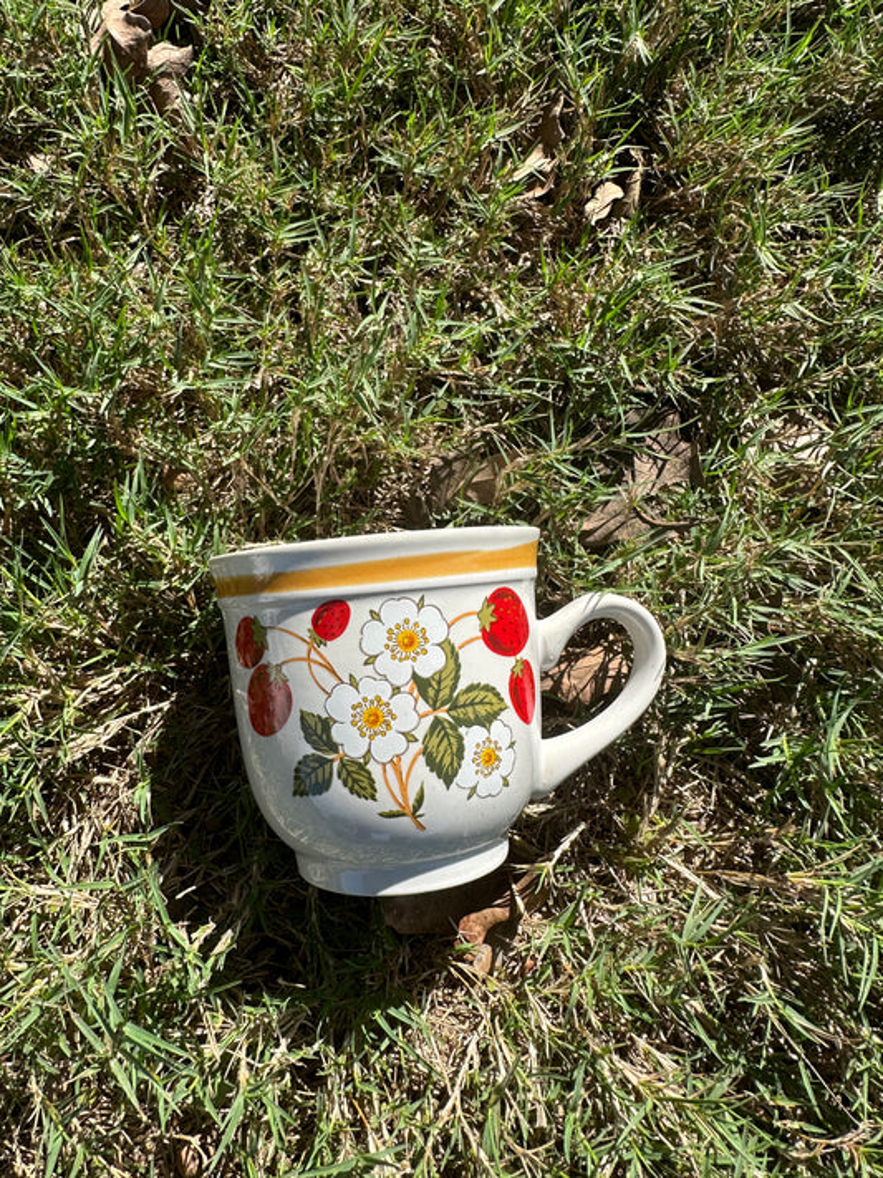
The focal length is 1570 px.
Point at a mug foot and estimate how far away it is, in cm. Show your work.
Location: (403, 873)
Edge pixels: (307, 880), (499, 865)
Span in pixels = √((499 - 307)² + (880 - 865)²) = 193 px
Actual span ≈ 5.0 cm
Depth = focal length × actual span / span in pixels = 1570 × 5.0 / 193 = 40.7 cm
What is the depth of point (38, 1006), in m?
0.424
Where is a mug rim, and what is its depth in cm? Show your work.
Location: (375, 560)
Edge pixels: (212, 574), (537, 544)
Span in pixels = √((537 - 212)² + (574 - 544)²) = 326 px
Actual span ≈ 8.1 cm
Depth = focal length × actual span / span in pixels = 1570 × 8.1 / 326 = 39.0 cm
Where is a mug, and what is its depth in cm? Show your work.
Location: (406, 696)
Edge pixels: (237, 719), (661, 666)
Span in pixels = √((661 - 237)² + (719 - 666)²) = 427 px
Actual span ≈ 10.8 cm
Depth = focal length × actual span / span in pixels = 1570 × 10.8 / 427 = 39.7 cm
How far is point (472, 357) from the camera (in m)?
0.472
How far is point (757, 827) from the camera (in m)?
0.467
